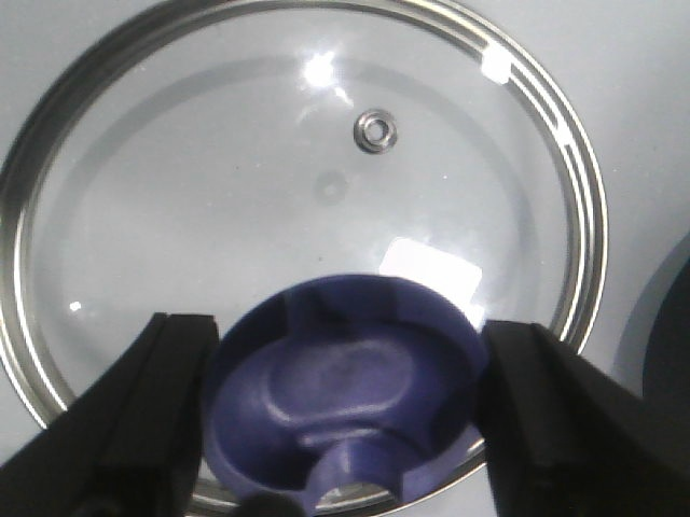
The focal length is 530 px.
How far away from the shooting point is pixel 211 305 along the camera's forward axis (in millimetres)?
179

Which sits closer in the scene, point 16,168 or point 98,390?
point 98,390

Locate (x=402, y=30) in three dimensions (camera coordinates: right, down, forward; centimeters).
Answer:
(1.7, -6.1, 15.9)

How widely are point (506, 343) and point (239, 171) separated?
10.0cm

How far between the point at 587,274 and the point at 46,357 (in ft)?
0.572

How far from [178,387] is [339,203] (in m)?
0.099

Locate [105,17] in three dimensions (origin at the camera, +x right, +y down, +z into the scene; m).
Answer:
(-0.067, -0.060, 0.148)

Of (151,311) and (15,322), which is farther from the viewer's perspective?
(151,311)

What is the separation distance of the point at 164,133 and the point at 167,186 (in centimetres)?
1.7

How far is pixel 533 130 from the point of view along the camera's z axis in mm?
175

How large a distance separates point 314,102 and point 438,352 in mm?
95

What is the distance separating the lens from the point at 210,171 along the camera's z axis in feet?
0.541

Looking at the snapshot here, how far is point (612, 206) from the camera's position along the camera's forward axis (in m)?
0.188

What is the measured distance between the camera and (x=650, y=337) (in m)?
0.209

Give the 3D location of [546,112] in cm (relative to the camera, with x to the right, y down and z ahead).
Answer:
(6.5, -3.9, 17.2)

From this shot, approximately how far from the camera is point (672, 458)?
0.217 feet

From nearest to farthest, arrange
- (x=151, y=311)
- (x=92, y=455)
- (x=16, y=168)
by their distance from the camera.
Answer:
(x=92, y=455), (x=16, y=168), (x=151, y=311)

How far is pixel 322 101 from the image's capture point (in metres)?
0.163

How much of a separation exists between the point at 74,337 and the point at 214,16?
112mm

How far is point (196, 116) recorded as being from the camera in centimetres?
15.9

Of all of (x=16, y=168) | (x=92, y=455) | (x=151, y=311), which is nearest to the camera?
(x=92, y=455)

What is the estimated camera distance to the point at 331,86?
16.2cm

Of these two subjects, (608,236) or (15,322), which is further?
(608,236)
